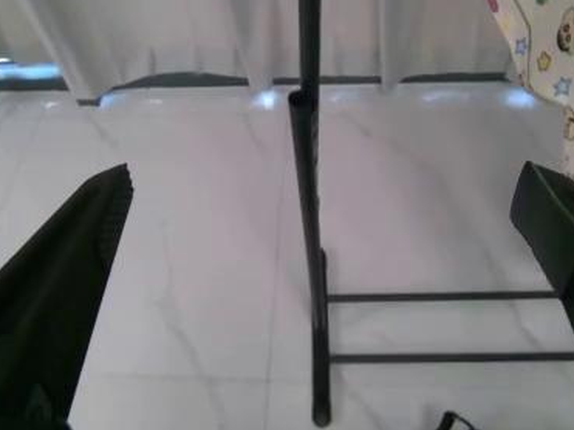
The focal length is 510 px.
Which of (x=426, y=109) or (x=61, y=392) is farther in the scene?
(x=426, y=109)

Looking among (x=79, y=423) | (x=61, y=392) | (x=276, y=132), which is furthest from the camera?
(x=276, y=132)

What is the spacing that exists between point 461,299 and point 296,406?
46.2cm

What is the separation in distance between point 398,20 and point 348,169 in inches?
17.03

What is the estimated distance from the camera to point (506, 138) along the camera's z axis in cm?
144.0

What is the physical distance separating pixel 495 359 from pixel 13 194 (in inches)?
52.69

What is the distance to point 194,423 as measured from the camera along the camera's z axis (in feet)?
3.622

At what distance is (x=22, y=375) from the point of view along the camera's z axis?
0.133 metres

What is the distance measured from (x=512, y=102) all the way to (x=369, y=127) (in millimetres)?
446

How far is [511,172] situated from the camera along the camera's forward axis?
53.92 inches

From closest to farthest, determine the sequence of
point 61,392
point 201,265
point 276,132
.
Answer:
point 61,392, point 201,265, point 276,132

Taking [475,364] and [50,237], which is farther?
[475,364]

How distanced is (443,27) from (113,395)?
4.227 ft

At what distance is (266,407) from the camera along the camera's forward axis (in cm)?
111.4

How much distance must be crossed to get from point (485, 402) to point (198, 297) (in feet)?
2.259

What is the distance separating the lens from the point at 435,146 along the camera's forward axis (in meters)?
1.441

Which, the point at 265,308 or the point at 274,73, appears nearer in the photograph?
the point at 265,308

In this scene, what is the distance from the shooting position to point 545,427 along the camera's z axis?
1.064 meters

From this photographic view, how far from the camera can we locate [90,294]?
176 millimetres

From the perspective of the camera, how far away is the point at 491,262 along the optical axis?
4.125 ft

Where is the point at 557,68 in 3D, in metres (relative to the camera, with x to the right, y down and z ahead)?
(0.323, -0.175, 0.591)

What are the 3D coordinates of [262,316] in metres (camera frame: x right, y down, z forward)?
(-0.058, 0.241, 1.217)

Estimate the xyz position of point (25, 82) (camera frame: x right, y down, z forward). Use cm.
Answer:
(-84.7, -43.0, 160.2)
